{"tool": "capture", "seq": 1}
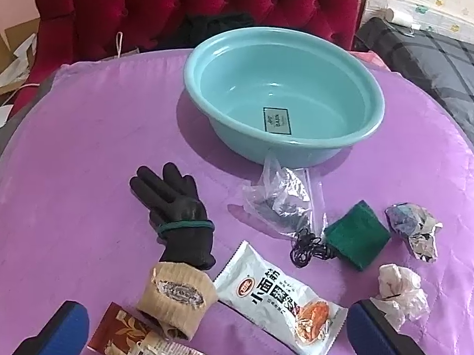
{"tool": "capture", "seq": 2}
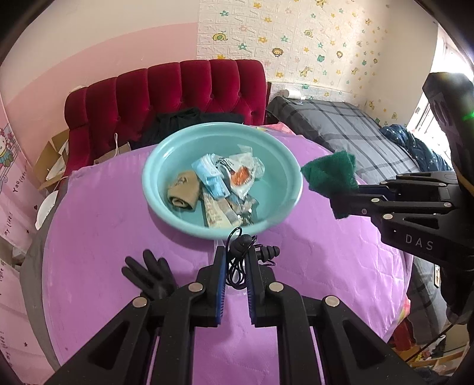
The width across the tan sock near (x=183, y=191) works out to 5.7 centimeters.
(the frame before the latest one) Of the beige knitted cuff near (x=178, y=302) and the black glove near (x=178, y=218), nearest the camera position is the beige knitted cuff.
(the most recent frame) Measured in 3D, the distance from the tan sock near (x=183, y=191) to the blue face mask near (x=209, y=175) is 5.3 centimeters.
